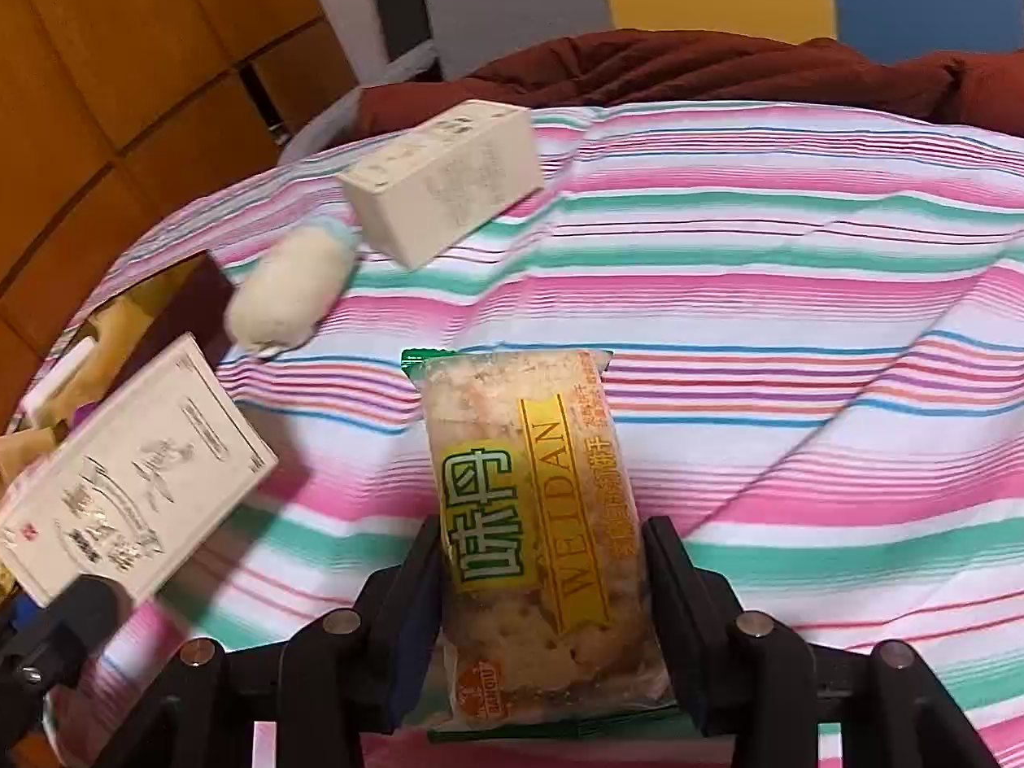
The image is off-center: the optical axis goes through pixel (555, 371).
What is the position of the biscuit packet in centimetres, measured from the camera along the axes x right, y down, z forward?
(0.1, 5.0, 9.5)

